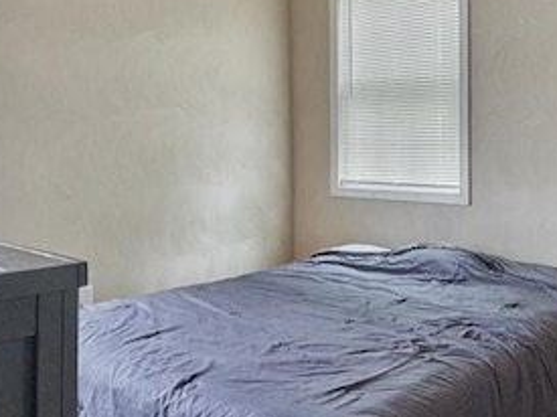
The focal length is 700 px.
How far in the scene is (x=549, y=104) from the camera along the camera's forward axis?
10.9 ft

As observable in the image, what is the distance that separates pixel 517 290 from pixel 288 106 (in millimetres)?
2106

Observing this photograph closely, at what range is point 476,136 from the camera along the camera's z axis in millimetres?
3616

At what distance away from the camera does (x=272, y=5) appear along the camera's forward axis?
4403 millimetres

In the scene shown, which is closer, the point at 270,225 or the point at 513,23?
the point at 513,23

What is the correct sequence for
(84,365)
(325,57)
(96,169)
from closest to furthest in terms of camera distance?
(84,365)
(96,169)
(325,57)

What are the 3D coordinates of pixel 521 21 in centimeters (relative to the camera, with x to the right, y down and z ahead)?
(124, -95, 340)

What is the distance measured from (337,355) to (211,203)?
6.79 feet

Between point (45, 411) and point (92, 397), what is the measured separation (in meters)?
1.14

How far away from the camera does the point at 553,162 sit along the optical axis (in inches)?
131

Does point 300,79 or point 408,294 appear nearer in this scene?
point 408,294

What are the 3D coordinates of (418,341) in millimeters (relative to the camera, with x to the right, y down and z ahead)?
(473, 439, 2365)

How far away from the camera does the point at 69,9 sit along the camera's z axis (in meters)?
3.43

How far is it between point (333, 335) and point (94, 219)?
1.65 meters

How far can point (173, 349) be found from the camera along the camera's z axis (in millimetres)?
2311

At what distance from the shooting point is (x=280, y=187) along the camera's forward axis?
4.56 meters

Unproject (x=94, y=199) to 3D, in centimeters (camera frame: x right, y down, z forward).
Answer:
(-92, -6, 360)

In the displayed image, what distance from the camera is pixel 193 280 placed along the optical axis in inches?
161

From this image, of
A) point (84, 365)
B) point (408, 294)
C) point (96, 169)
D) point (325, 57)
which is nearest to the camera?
point (84, 365)

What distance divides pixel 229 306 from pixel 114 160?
48.6 inches

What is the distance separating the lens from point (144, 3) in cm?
373

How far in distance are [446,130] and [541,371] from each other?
170 cm
